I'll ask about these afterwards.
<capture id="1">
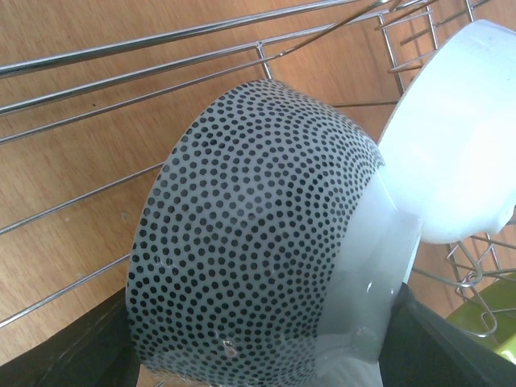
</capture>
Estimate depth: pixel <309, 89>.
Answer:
roughly 22.0 centimeters
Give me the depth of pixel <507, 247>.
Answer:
roughly 35.3 centimeters
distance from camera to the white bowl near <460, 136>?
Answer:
roughly 11.7 centimeters
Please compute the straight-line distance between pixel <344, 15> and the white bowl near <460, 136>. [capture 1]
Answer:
roughly 16.7 centimeters
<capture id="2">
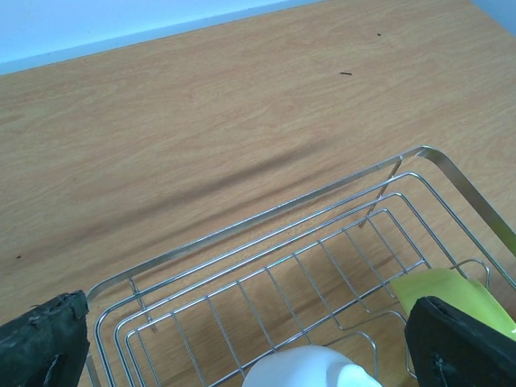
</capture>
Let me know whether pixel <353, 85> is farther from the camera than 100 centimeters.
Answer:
no
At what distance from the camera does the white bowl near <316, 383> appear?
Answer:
roughly 19.6 centimeters
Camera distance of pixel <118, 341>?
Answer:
roughly 28.7 centimeters
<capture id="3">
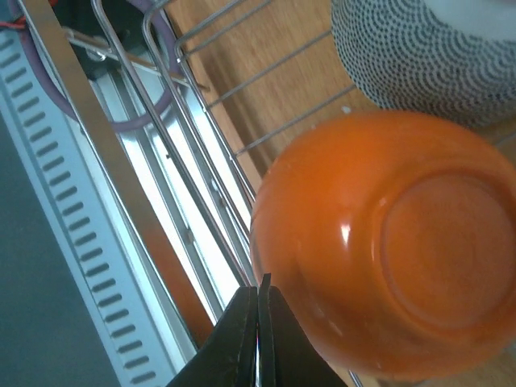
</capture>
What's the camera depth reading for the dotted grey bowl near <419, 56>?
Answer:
roughly 12.3 centimeters
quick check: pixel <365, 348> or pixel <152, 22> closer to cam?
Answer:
pixel <365, 348>
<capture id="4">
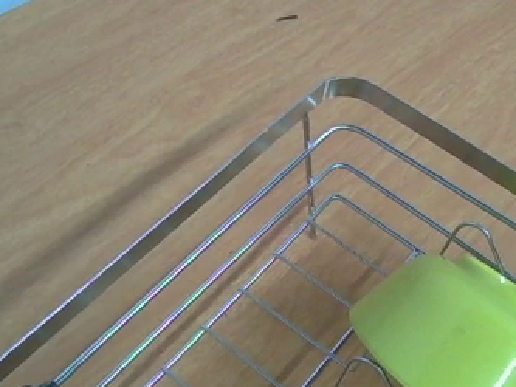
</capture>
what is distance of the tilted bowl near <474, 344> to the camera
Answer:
roughly 22.4 centimeters
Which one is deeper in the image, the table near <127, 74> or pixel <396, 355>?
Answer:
the table near <127, 74>
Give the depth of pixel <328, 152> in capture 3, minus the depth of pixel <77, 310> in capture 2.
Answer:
2.1 centimeters
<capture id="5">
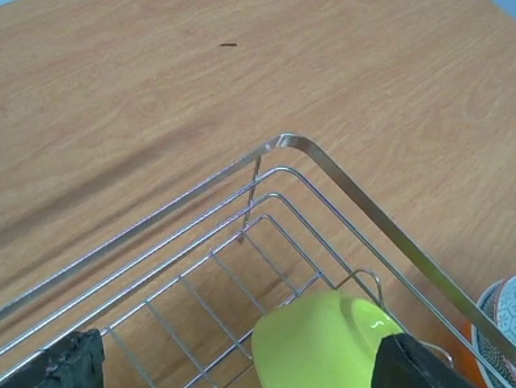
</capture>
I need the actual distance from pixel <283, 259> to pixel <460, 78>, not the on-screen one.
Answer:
roughly 33.2 centimeters
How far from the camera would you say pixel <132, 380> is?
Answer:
roughly 34.7 centimeters
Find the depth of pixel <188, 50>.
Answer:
roughly 51.0 centimeters
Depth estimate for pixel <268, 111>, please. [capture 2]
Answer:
roughly 44.4 centimeters
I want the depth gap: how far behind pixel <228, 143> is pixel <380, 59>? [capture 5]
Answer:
roughly 11.1 centimeters
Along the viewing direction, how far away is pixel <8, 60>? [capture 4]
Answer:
roughly 47.7 centimeters
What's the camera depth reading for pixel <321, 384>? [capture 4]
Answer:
roughly 33.6 centimeters
